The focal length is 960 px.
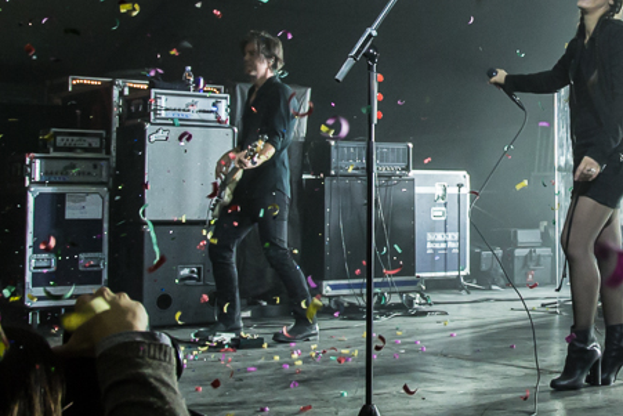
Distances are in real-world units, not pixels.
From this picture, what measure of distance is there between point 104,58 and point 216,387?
9.97 m

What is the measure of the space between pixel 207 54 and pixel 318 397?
9.34 metres

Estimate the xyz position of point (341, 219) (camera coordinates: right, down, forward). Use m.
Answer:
(0.24, 0.08, 7.56)

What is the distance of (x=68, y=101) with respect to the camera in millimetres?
7681

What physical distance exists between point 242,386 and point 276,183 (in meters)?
1.82

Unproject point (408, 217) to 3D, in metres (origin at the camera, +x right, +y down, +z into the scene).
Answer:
(0.79, 0.08, 7.80)

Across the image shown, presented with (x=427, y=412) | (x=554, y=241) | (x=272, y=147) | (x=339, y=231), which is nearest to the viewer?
(x=427, y=412)

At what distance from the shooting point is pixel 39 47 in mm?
12963

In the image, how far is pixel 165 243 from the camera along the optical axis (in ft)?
20.4

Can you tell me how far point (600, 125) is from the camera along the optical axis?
12.2 ft

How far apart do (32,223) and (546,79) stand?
11.6ft

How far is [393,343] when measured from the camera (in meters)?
5.47

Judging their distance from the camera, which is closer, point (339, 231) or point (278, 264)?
point (278, 264)

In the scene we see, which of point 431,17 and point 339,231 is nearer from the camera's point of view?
point 339,231

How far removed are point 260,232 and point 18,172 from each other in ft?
7.76

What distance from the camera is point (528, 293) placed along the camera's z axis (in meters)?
9.40

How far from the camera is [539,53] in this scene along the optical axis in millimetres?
12004

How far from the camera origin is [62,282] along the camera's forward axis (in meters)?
6.16

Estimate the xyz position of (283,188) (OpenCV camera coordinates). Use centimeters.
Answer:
(-16, -11, 557)

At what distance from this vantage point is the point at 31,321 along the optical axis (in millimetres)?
6115

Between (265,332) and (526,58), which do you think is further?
(526,58)

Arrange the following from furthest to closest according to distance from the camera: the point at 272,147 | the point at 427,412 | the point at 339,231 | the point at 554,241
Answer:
1. the point at 554,241
2. the point at 339,231
3. the point at 272,147
4. the point at 427,412

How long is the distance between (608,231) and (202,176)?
10.7ft
